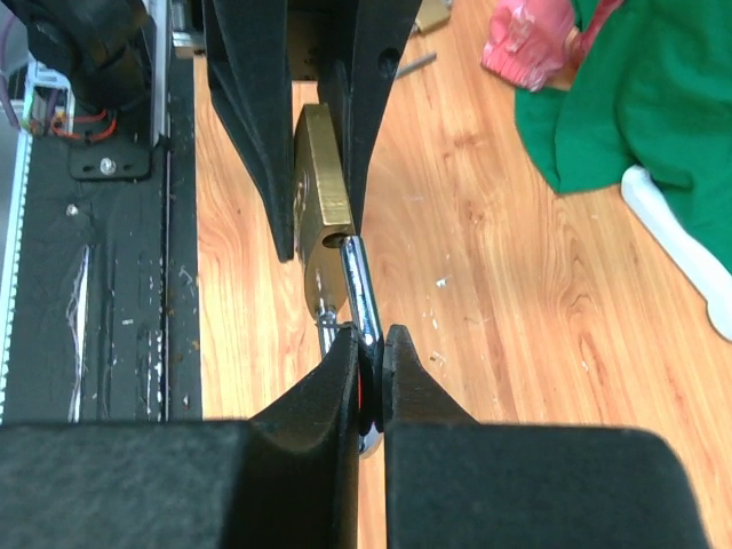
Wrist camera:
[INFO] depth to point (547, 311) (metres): 0.48
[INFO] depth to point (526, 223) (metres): 0.51
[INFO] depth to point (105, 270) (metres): 0.45
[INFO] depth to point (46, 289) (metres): 0.44
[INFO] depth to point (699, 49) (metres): 0.40
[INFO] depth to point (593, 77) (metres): 0.47
